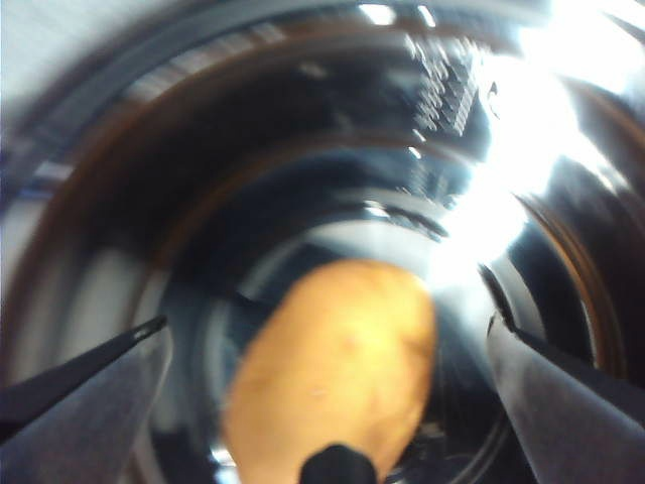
Question: What's the spatial distance between the potato seen at column 332, row 372 and the spot at column 597, row 321?
Answer: About 0.10 m, straight-line.

Question: Is the potato seen at column 332, row 372 nearer the camera than the spot at column 102, row 351, or is it the reverse?
Answer: That would be the spot at column 102, row 351.

Question: Is the spot at column 597, row 321 more in the foreground than the spot at column 581, row 116?
Answer: No.

Question: I want to know how far the spot at column 228, row 22 is from the camera.
Answer: Its depth is about 0.13 m.

Question: From where this photo was taken, how far away is the spot at column 21, row 128?
Answer: 0.13 m from the camera.

